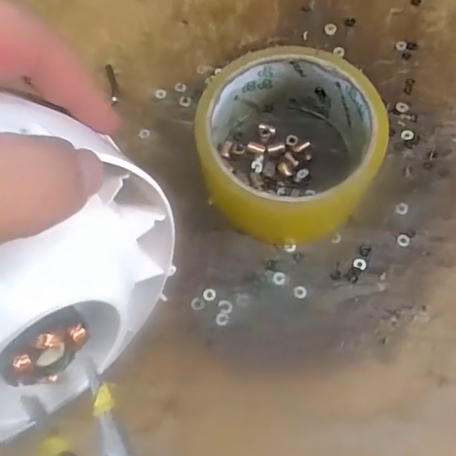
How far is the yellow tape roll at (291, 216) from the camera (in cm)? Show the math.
Edge pixels: (291, 46), (291, 243)
Physical size ≈ 10.2 cm
Size in the image = 243 − 46 = 197 px
Focal length ≈ 490 px
Distance from the camera = focal length × physical size / size in the image = 490 × 10.2 / 197 = 25.4 cm
